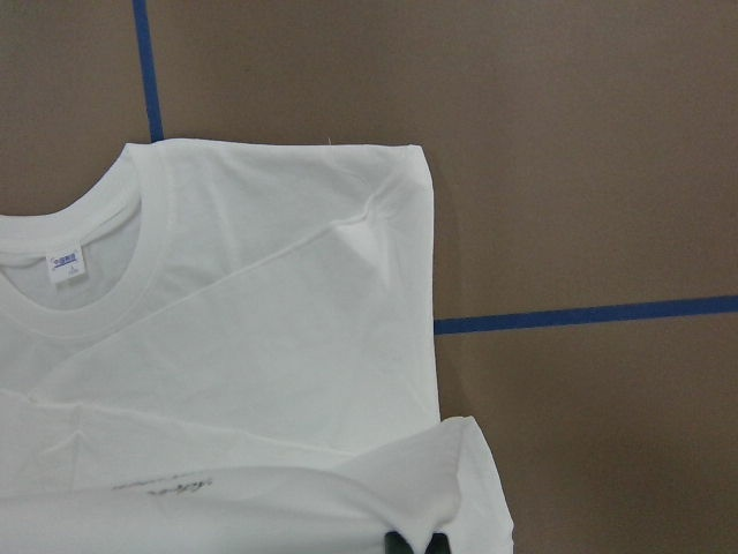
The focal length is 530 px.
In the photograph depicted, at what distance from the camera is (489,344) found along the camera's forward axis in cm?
34.5

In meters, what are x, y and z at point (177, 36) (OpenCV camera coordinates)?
(-0.135, -0.167, 0.371)

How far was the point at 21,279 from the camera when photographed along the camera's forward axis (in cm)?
40.5

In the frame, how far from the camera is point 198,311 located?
1.239 feet

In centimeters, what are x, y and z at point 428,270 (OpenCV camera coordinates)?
(3.8, -0.3, 34.6)

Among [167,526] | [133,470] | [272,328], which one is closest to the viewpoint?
[167,526]

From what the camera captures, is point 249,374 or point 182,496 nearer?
point 182,496

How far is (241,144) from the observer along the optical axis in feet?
1.20

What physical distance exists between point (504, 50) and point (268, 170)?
0.17m

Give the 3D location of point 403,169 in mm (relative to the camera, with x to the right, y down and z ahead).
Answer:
(21, -69, 344)

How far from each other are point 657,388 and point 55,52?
1.553ft

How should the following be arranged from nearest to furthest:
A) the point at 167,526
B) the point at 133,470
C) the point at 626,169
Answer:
1. the point at 167,526
2. the point at 626,169
3. the point at 133,470

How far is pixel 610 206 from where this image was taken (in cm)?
32.5

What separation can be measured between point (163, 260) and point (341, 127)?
158 millimetres

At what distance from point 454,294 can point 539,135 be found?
0.11m

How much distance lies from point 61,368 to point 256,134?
23.1cm

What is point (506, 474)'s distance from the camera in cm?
34.7

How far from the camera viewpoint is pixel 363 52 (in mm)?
348

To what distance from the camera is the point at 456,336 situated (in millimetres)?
349

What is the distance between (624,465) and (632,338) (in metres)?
0.08

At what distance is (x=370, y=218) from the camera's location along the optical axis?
35.1cm

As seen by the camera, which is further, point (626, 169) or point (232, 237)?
point (232, 237)
